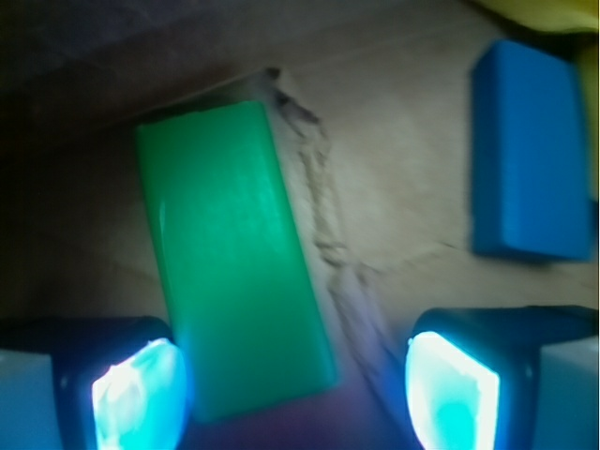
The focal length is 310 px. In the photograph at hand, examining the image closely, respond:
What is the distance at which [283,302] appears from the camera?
0.199 feet

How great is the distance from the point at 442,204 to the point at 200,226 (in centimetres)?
6.6

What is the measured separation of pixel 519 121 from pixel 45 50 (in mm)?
121

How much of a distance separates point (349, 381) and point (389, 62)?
91mm

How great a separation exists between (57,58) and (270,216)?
2.62 inches

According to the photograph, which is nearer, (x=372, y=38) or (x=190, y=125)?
(x=190, y=125)

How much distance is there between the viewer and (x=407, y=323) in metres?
0.078

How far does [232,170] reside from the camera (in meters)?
0.064

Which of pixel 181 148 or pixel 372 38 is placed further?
pixel 372 38

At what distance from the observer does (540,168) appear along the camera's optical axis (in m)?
0.074

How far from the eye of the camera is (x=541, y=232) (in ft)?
0.234

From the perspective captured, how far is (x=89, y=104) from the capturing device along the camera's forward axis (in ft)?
0.248

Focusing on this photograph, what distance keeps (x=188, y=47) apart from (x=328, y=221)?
5.9 cm

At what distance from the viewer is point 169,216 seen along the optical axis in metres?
0.061

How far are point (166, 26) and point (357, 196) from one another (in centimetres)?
6.7

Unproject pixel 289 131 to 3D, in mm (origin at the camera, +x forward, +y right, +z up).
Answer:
(82, 1, 26)

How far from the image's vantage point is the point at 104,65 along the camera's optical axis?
2.92 inches

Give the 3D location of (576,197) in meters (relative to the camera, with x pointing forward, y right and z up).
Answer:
(0.074, 0.076, 0.008)

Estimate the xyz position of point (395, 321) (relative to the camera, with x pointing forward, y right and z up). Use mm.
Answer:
(78, 28, -23)

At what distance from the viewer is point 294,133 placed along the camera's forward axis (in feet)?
0.270
